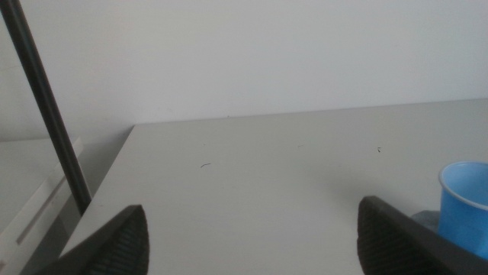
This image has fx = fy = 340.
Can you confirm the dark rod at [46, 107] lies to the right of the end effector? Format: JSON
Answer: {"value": false}
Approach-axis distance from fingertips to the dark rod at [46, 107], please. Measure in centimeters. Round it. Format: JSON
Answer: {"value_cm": 31}
